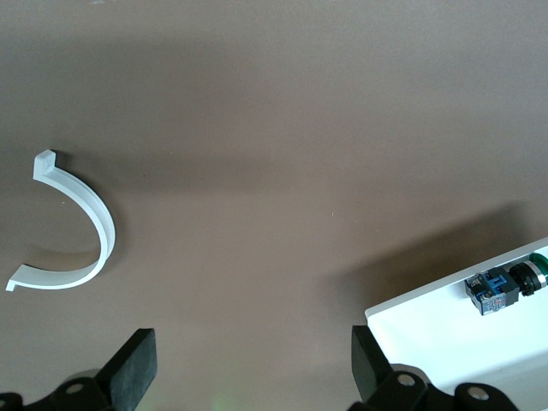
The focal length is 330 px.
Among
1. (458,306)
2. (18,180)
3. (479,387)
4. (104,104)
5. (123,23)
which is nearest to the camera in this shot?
(479,387)

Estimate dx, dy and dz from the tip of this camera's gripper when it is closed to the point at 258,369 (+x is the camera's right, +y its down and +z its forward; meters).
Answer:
(-0.019, 0.195, 0.366)

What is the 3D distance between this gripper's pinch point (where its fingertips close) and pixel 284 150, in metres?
0.227

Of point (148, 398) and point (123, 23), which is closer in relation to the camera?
point (123, 23)

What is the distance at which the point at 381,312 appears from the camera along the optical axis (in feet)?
1.215

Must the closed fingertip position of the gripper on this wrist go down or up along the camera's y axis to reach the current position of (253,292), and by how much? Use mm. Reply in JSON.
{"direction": "down", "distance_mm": 50}

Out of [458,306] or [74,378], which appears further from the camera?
[458,306]

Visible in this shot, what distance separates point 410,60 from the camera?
1.036 ft

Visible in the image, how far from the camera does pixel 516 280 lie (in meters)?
0.349

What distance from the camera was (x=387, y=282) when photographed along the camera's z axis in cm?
45.3

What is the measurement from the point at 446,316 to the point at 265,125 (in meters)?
0.357

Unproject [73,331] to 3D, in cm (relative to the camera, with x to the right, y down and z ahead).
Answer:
(-29.0, 17.5, 46.9)

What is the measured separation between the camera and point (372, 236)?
414 millimetres

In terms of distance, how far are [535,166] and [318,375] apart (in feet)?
1.409

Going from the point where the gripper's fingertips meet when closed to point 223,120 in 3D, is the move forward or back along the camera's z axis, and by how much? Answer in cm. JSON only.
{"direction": "forward", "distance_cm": 17.0}

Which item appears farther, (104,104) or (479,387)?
(104,104)

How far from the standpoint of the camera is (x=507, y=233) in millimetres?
422

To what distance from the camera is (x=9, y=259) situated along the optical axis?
0.404 m

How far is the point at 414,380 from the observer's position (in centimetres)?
10.3

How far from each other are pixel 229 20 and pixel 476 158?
0.977 feet

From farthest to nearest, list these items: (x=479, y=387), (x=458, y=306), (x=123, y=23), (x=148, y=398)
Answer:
1. (x=148, y=398)
2. (x=458, y=306)
3. (x=123, y=23)
4. (x=479, y=387)

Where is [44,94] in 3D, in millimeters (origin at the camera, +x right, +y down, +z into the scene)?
(-222, -109, 314)

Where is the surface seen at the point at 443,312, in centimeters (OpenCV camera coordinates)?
(22.9, 14.1, 45.0)

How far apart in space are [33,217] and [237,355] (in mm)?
335

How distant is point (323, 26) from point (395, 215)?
225 mm

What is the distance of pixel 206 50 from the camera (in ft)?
0.994

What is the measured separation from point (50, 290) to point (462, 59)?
54.9 centimetres
